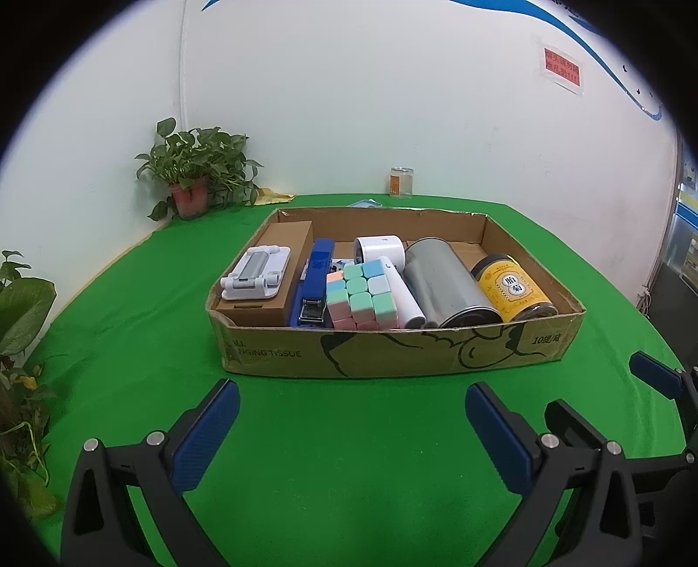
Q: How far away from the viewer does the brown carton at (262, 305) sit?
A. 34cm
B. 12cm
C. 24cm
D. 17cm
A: C
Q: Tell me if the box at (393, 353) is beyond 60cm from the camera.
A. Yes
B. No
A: B
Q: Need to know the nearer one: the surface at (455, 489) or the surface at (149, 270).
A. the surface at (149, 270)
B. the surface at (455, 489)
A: B
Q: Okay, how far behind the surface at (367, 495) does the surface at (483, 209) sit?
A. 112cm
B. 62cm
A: B
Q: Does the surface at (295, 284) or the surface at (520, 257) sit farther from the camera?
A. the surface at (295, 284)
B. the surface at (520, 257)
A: B
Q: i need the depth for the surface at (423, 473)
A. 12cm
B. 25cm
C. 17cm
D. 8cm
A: C
